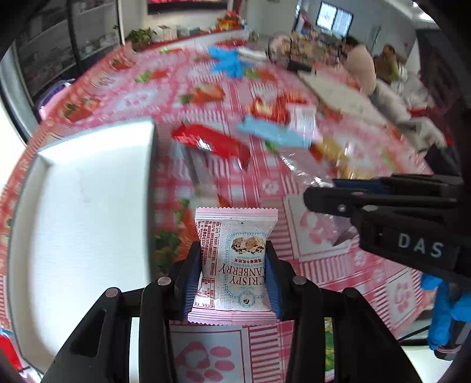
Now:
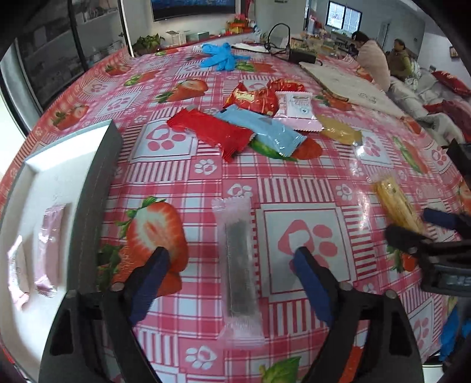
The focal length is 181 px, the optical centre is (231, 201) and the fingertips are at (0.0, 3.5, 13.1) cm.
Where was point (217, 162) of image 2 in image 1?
[250, 162]
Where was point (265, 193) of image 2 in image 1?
[287, 187]
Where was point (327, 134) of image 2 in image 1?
[326, 144]
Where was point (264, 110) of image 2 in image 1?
[279, 121]
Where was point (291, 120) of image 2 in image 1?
[300, 131]
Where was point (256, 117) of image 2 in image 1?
[273, 127]
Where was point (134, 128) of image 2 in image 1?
[165, 126]
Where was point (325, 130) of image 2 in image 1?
[324, 141]
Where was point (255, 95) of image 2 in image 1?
[272, 109]
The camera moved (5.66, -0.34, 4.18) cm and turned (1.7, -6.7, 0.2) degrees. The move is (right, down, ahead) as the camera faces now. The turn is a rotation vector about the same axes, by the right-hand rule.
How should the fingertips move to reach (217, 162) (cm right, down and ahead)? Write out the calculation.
Match in image 1: (250, 162)
Lens distortion: small
Corrected for the turn = (250, 162) rotated by (-1.7, 6.7, -0.2) degrees = (271, 167)
Shift in x = 271 - 217 = 54 px
Pixels from centre = 271 - 231 = 40 px
Depth = (focal length * move right - pixels from centre * move ahead) / shift = (181 * 5.66 - 40 * 4.18) / 54 = (1024.46 - 167.2) / 54 = 857.26 / 54 = 15.9 cm
Right of the camera = (x - centre x) * depth / focal length = (217 - 231) * 15.9 / 181 = -1.2 cm
Down from the camera = (y - centre y) * depth / focal length = (162 - 201) * 15.9 / 181 = -3.4 cm
Offset = (right, down, depth) - fingertips = (-1.2, -3.4, 15.9) - (0.0, 3.5, 13.1) = (-1.2, -6.9, 2.8) cm
Between the fingers? no
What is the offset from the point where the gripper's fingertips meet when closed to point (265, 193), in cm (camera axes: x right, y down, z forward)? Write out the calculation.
Match in image 1: (287, 187)
Lens distortion: small
Corrected for the turn = (287, 187) rotated by (-1.7, 6.7, -0.2) degrees = (311, 192)
Shift in x = 311 - 265 = 46 px
Pixels from centre = 311 - 231 = 80 px
Depth = (focal length * move right - pixels from centre * move ahead) / shift = (181 * 5.66 - 80 * 4.18) / 46 = (1024.46 - 334.4) / 46 = 690.06 / 46 = 15.0 cm
Right of the camera = (x - centre x) * depth / focal length = (265 - 231) * 15.0 / 181 = 2.8 cm
Down from the camera = (y - centre y) * depth / focal length = (193 - 201) * 15.0 / 181 = -0.7 cm
Offset = (right, down, depth) - fingertips = (2.8, -0.7, 15.0) - (0.0, 3.5, 13.1) = (2.8, -4.2, 1.9) cm
Between the fingers? no
